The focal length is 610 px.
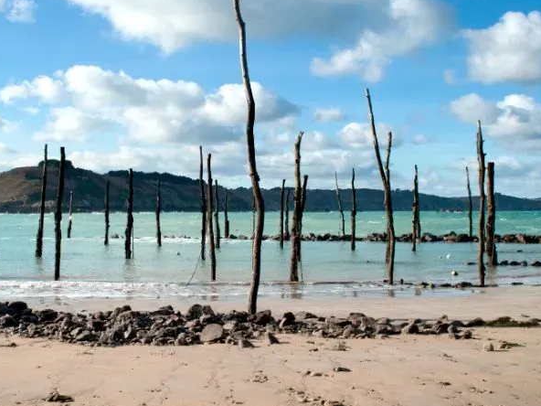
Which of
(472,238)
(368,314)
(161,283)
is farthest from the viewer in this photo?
(472,238)

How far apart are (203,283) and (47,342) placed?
1261 centimetres

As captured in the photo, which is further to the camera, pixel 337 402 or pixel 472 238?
pixel 472 238

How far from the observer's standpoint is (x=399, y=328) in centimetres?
1042

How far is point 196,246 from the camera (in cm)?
4778

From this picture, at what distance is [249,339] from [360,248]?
3865 centimetres

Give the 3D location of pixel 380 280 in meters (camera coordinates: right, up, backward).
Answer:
(3.94, -2.82, -23.25)

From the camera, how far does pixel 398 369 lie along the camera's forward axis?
7.44m

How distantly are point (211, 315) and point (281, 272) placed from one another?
53.7 feet

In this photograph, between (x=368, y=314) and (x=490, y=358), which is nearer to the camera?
(x=490, y=358)

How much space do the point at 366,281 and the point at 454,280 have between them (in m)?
3.36

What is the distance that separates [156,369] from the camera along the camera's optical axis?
7079 mm

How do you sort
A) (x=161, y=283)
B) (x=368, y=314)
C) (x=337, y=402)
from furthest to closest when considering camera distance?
(x=161, y=283), (x=368, y=314), (x=337, y=402)

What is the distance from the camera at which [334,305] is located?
1490 cm

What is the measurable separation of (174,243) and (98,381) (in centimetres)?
4494

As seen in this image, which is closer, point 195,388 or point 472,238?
point 195,388

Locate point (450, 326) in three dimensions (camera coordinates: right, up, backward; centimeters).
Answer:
(286, -199, -1045)

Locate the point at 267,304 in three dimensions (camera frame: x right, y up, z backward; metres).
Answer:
(-0.11, -2.49, -15.17)

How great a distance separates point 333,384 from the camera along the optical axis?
6628 mm

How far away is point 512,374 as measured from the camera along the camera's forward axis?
741cm

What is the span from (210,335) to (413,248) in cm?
3379

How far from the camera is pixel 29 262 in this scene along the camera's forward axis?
97.5 feet

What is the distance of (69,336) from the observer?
8.85 m
